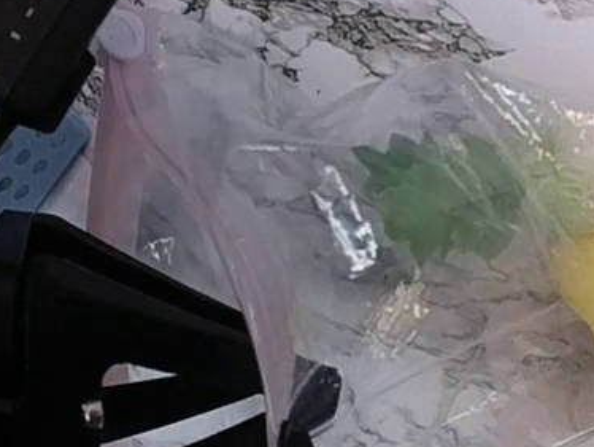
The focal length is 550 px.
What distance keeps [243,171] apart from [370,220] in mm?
60

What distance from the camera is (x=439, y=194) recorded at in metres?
0.233

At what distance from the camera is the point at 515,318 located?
223 mm

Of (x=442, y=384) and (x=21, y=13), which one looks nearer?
(x=21, y=13)

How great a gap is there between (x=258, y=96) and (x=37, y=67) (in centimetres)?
17.0

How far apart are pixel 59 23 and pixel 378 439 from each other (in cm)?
19.8

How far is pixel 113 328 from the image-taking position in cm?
9.1

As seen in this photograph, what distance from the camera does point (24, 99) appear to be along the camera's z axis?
8.9 cm

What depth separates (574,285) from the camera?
197 millimetres

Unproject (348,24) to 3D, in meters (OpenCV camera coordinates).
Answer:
(0.026, -0.097, 0.257)

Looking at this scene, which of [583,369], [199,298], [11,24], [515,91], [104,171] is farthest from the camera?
[515,91]

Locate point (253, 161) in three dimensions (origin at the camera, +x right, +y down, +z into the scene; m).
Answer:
(-0.020, -0.028, 0.244)

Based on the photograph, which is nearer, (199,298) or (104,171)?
(199,298)

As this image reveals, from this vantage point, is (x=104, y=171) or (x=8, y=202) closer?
(x=104, y=171)

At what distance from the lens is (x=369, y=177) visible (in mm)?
238

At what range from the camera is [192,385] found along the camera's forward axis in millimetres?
147

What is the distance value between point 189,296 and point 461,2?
206 millimetres

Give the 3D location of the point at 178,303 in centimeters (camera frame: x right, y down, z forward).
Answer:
(-3.0, 2.1, 13.8)

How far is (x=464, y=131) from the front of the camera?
23.7 centimetres

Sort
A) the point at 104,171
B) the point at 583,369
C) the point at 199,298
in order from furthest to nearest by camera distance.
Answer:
the point at 583,369, the point at 104,171, the point at 199,298

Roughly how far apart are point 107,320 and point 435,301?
0.546ft

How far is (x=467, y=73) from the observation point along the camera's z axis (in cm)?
24.4

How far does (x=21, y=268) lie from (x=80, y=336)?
1.5cm
